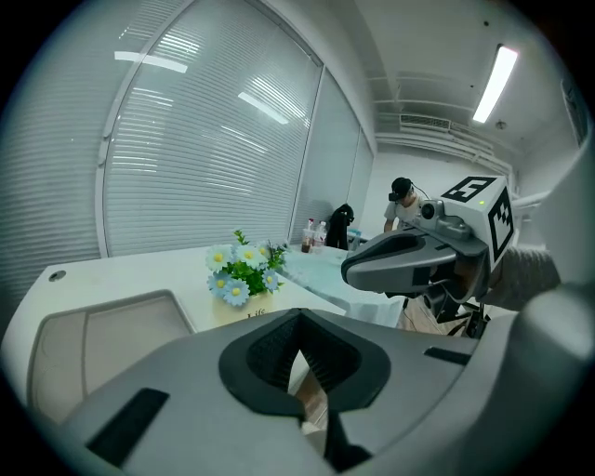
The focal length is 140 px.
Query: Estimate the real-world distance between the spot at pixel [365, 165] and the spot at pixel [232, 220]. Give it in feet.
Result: ~8.2 feet.
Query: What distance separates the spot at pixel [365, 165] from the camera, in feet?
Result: ~7.3 feet.
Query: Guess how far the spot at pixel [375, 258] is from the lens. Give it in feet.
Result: ~0.4 feet.
